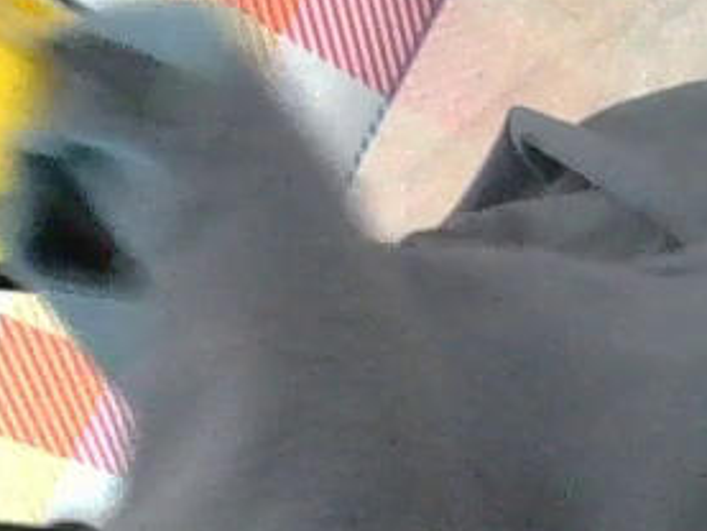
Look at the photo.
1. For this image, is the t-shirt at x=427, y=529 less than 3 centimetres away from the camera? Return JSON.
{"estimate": false}
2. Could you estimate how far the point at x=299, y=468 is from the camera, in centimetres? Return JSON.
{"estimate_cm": 8.1}
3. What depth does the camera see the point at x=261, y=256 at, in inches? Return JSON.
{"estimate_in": 3.6}
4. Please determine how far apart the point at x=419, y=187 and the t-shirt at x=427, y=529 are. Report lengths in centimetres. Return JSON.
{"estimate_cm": 50.3}
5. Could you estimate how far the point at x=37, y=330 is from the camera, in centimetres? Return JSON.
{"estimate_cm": 71.5}
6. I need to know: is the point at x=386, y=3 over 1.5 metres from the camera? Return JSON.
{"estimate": false}
